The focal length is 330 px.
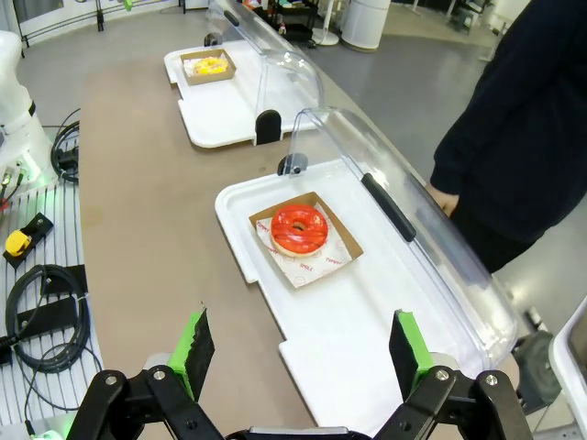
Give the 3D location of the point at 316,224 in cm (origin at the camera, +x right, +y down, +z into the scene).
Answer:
(3.6, -0.5, 52.1)

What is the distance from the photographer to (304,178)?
23.60 inches

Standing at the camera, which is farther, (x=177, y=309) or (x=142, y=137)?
(x=142, y=137)

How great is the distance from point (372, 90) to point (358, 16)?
0.876 meters

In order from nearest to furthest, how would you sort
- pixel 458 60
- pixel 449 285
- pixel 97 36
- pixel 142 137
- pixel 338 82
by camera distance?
pixel 449 285
pixel 142 137
pixel 338 82
pixel 97 36
pixel 458 60

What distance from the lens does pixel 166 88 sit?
75.7cm

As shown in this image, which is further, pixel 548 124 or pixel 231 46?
pixel 231 46

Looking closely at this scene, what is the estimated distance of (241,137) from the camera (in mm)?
639

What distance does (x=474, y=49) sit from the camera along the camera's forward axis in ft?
12.152

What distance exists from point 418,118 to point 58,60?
3.314 meters

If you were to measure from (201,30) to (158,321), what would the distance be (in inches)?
126.08

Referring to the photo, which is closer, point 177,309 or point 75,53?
point 177,309

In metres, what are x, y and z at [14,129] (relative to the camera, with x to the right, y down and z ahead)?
(-0.700, -0.245, 0.591)

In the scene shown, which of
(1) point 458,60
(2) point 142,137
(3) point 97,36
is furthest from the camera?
(1) point 458,60

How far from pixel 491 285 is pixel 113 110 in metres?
0.834

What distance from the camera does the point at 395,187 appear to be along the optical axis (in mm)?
375

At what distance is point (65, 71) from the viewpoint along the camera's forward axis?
2196mm

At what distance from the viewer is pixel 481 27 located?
424.3 cm

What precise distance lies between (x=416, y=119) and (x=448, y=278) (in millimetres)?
2259

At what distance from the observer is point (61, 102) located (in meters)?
1.936

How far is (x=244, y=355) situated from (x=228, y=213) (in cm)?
22.6

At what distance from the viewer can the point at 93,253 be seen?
48.0cm

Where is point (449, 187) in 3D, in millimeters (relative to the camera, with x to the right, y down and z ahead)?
(299, -77, 586)
